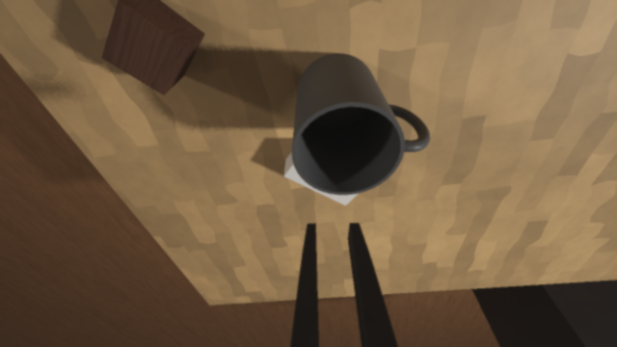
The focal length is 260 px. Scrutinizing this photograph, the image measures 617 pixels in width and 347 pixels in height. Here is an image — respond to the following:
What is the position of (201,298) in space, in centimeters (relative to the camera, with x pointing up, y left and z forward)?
(-99.6, 85.8, 210.1)

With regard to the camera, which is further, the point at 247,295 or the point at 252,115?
the point at 247,295

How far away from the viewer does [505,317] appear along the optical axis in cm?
92.1

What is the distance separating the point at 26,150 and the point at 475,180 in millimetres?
1728

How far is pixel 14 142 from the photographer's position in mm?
1166

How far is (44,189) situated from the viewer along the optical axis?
134.7 cm

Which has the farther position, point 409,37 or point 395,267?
point 395,267

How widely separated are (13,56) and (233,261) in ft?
1.277

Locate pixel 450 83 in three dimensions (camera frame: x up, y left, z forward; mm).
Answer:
(94, -148, 273)

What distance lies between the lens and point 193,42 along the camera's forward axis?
0.219 m

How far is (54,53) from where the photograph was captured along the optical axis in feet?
0.838

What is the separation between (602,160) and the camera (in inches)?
13.24

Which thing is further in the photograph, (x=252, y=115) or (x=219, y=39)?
(x=252, y=115)

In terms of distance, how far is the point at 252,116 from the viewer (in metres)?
0.298

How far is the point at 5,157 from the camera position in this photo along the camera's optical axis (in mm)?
1220

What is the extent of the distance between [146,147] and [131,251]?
1.738 metres

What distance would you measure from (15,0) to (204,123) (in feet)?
0.589
